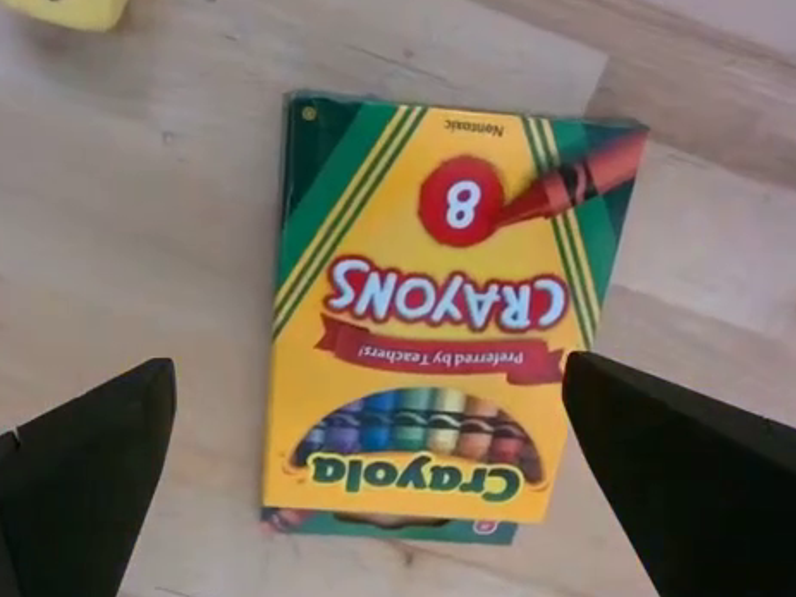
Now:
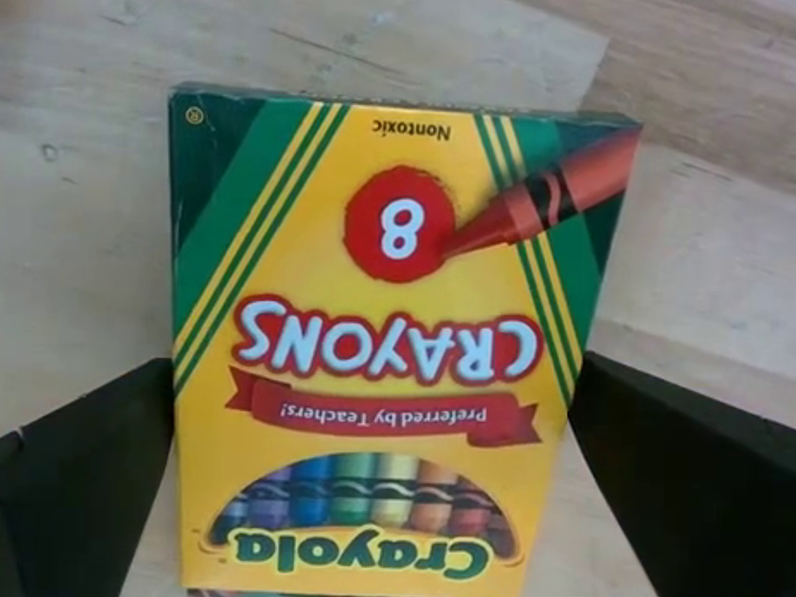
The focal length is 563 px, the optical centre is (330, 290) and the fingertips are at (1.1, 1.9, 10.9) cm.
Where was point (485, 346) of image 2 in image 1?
[524, 300]
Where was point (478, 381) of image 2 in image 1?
[517, 329]
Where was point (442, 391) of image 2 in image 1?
[488, 337]
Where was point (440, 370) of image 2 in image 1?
[488, 319]
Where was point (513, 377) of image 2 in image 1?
[544, 326]
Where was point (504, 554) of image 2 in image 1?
[533, 480]
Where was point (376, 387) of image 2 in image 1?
[436, 332]
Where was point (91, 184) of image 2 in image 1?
[201, 164]
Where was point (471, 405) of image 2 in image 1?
[511, 349]
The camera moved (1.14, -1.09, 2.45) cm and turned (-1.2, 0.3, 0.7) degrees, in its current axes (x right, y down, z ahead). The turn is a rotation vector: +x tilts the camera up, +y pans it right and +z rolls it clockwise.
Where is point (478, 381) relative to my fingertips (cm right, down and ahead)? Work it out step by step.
Same point in image 1: (517, 329)
Lens distortion: small
Corrected for the turn = (517, 329) rotated by (1.2, -0.3, -0.7) degrees = (514, 315)
Parallax in y = 315 - 381 = -66 px
Pixels from centre = 315 - 290 = 25 px
Depth = (focal length * move down - pixels from centre * move ahead) / parallax = (563 * (-1.09) - 25 * 2.45) / (-66) = (-613.67 - 61.25) / (-66) = -674.92 / (-66) = 10.2 cm
Right of the camera = (x - centre x) * depth / focal length = (478 - 330) * 10.2 / 563 = 2.7 cm
Down from the camera = (y - centre y) * depth / focal length = (381 - 290) * 10.2 / 563 = 1.6 cm
From the fingertips = (right, down, depth) - fingertips = (2.7, 1.6, 10.2) - (1.1, 1.9, 10.9) = (1.6, -0.3, -0.7) cm
Is that point where the fingertips would close? yes
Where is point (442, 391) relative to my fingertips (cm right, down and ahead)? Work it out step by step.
Same point in image 1: (488, 337)
Lens distortion: small
Corrected for the turn = (488, 337) rotated by (1.2, -0.3, -0.7) degrees = (485, 323)
Parallax in y = 323 - 391 = -68 px
Pixels from centre = 323 - 290 = 33 px
Depth = (focal length * move down - pixels from centre * move ahead) / parallax = (563 * (-1.09) - 33 * 2.45) / (-68) = (-613.67 - 80.85) / (-68) = -694.52 / (-68) = 10.2 cm
Right of the camera = (x - centre x) * depth / focal length = (442 - 330) * 10.2 / 563 = 2.0 cm
Down from the camera = (y - centre y) * depth / focal length = (391 - 290) * 10.2 / 563 = 1.8 cm
From the fingertips = (right, down, depth) - fingertips = (2.0, 1.8, 10.2) - (1.1, 1.9, 10.9) = (0.9, -0.1, -0.7) cm
Is that point where the fingertips would close? yes
